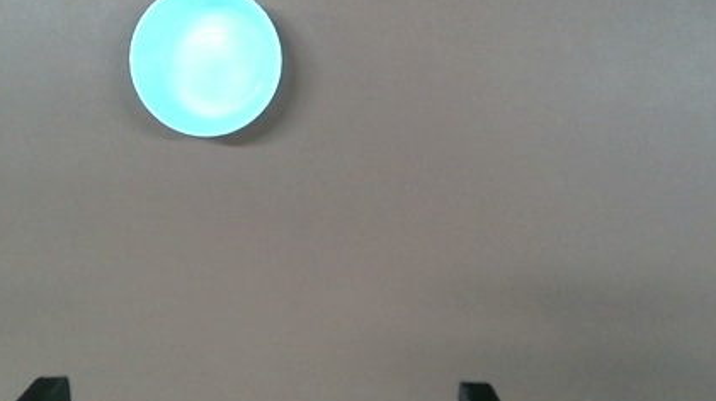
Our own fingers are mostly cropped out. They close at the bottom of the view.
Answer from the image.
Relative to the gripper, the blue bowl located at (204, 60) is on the left.
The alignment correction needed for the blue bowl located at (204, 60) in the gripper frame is 7.8 cm left and 9.5 cm up.
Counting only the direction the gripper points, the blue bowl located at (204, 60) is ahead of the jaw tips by 41.0 cm.
